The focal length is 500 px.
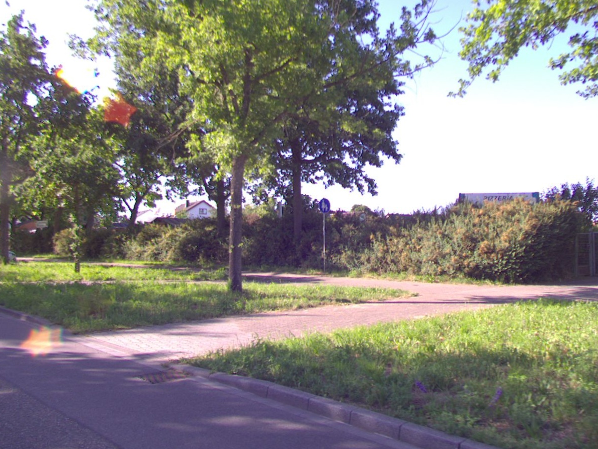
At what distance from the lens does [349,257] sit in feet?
62.8

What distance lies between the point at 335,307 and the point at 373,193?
1267 centimetres

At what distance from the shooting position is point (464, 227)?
16195 millimetres

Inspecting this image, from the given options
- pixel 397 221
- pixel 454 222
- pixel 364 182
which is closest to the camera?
pixel 454 222

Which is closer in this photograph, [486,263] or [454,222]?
[486,263]

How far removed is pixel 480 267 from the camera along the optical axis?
1550 cm

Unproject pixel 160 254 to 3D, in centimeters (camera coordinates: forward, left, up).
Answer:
(3013, 799, -170)

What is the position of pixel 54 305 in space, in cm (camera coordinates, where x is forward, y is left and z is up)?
(1117, 517, -167)

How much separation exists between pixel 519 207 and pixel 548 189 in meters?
4.19

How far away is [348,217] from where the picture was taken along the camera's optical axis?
879 inches

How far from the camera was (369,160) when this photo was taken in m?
24.7

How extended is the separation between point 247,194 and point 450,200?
1249 cm

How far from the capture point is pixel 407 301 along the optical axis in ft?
39.1

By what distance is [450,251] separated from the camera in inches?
624

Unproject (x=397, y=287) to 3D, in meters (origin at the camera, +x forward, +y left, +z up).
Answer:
(14.90, -2.99, -1.85)

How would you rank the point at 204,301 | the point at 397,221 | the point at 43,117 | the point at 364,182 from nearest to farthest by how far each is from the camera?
the point at 204,301
the point at 397,221
the point at 364,182
the point at 43,117

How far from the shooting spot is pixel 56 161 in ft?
59.3

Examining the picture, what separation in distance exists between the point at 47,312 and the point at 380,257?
11.2m

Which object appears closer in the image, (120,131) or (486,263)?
(486,263)

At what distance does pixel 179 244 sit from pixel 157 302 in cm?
1811

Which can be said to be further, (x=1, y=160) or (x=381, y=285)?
(x=1, y=160)

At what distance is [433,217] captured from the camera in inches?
706

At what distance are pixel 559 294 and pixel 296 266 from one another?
1167 centimetres
